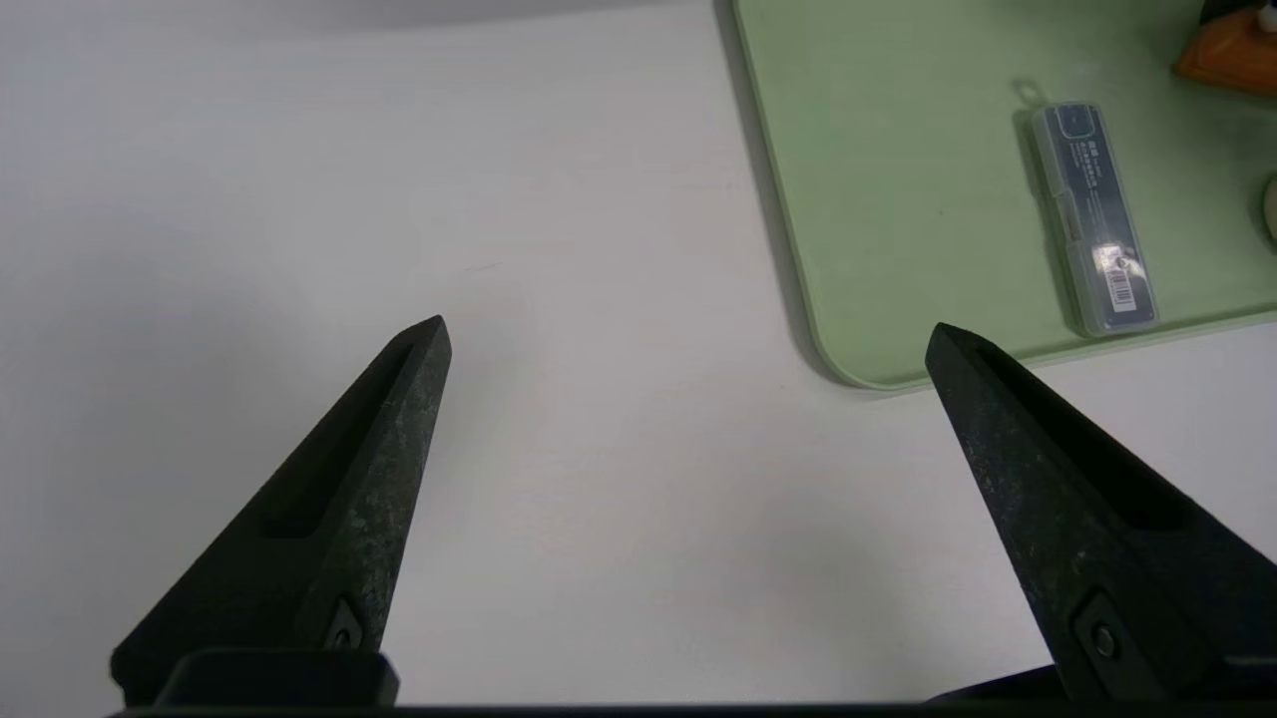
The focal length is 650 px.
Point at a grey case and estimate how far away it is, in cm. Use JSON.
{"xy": [1094, 219], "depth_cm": 32.6}
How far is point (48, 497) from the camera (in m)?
0.269
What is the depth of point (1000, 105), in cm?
35.0
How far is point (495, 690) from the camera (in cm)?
27.5
